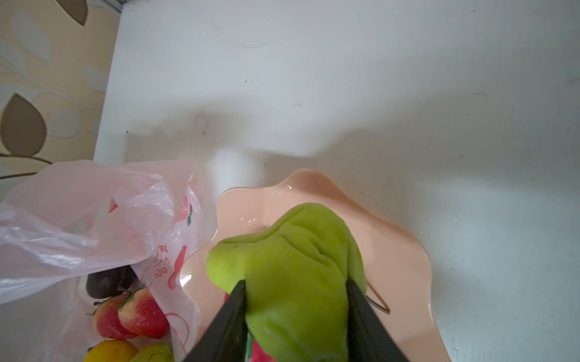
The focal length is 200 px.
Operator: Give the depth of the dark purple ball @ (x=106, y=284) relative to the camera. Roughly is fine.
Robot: 31 cm.
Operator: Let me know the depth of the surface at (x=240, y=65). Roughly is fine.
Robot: 31 cm.
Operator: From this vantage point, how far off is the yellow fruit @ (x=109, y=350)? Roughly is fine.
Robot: 28 cm.
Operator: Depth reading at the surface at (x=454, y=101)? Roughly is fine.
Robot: 20 cm.
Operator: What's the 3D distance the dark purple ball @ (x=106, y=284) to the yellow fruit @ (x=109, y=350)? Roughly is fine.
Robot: 8 cm.
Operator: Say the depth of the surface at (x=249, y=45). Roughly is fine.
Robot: 31 cm.
